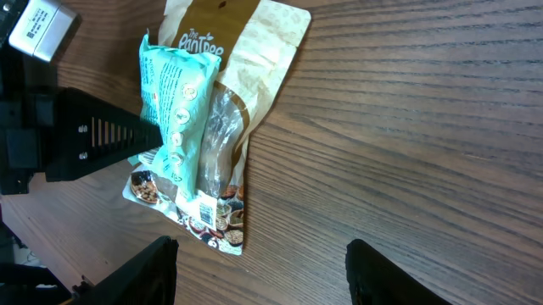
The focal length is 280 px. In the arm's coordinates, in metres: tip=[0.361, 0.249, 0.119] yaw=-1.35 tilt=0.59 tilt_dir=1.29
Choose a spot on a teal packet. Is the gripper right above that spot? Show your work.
Teal packet: pixel (180, 72)
Going straight down, the gripper lands at: (356, 175)
Gap right in the picture ≈ -0.126 m
Gap up in the picture ≈ 0.075 m
Picture right, in the arm's axes = (cos(yaw), sin(yaw)) = (cos(-1.35), sin(-1.35)) = (0.219, -0.976)
Picture up, in the arm's axes = (-sin(yaw), cos(yaw)) = (0.976, 0.219)
Move = gap right × picture right + gap up × picture up = -0.126 × (0.219, -0.976) + 0.075 × (0.976, 0.219) = (0.046, 0.139) m
Goal = tip + move = (0.361, 0.249) + (0.046, 0.139) = (0.407, 0.388) m
Length of the move = √(0.046² + 0.139²) = 0.146 m
Lined up (within 0.02 m)? 0.146 ≥ 0.02, so no
